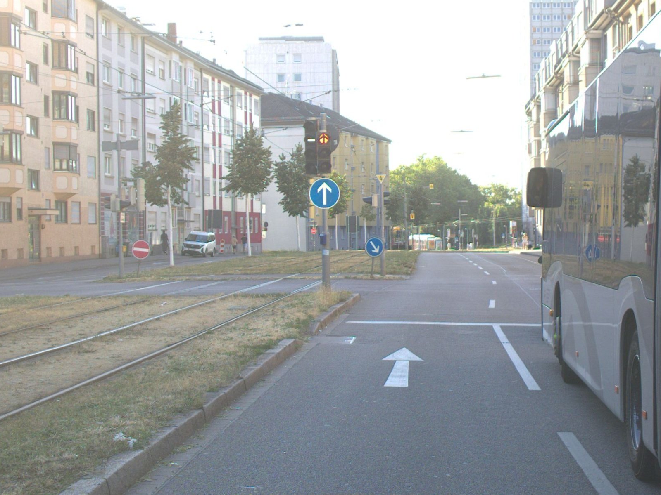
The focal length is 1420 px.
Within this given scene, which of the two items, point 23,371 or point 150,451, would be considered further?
point 23,371

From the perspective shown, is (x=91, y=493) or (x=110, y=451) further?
(x=110, y=451)

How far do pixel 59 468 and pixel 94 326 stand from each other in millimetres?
14942

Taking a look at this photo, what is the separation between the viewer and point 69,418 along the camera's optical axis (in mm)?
10786

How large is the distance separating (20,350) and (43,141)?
5587 centimetres

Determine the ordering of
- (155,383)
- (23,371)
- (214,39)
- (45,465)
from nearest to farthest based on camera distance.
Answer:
1. (45,465)
2. (155,383)
3. (23,371)
4. (214,39)

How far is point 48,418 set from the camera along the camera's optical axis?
1099cm

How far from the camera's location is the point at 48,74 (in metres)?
74.3

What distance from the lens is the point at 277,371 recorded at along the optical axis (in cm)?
1516

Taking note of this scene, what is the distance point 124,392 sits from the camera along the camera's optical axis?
12650 mm

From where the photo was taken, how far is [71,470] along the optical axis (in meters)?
8.03

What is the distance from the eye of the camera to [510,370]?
1609 cm

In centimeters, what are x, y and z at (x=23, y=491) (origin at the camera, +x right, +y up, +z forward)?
(-164, -130, 757)

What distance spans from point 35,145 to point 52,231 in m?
5.18

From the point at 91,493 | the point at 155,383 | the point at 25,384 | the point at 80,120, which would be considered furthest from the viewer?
the point at 80,120

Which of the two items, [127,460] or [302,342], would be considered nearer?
[127,460]

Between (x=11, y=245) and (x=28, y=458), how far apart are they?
198ft

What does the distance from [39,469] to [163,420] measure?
6.24 ft

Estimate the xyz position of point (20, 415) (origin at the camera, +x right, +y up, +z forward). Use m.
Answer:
(-2.50, -1.34, 11.40)

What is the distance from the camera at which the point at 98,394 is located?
1281cm

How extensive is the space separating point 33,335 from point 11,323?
2.44m

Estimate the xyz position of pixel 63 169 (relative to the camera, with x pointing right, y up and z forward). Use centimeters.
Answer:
(-1438, 420, 7626)

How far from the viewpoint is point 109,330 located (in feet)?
72.1
